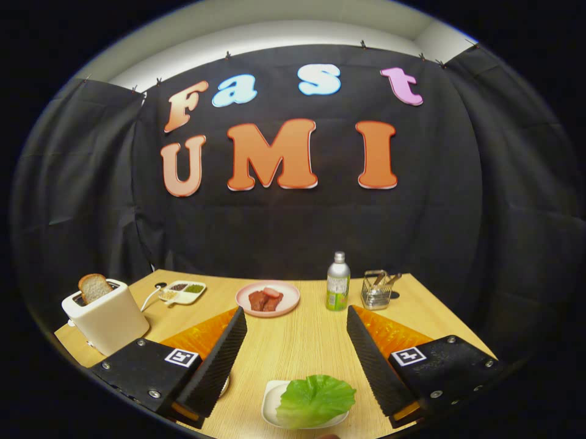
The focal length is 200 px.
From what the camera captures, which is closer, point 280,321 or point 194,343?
point 194,343

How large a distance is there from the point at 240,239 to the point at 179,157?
0.563 meters

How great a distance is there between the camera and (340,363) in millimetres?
287

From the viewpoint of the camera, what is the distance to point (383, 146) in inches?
26.66

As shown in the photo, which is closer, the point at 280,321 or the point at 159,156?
the point at 280,321

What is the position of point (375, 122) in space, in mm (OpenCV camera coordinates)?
(320, -445, 661)

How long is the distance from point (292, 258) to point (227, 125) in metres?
0.723

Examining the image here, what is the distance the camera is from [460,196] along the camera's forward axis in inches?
25.03

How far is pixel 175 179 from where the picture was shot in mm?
857

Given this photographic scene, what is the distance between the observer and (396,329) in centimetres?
9.6

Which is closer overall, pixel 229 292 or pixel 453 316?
pixel 453 316

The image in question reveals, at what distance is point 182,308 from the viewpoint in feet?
1.665

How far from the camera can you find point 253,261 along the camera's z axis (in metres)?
0.854

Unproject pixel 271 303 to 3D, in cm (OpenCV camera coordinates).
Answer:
(-6.3, 27.8, 53.3)

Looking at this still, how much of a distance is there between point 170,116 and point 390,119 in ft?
3.564

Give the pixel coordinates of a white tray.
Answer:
[270, 402]

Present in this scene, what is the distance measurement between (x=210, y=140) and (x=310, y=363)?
3.171 feet

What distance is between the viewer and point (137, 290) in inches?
22.97
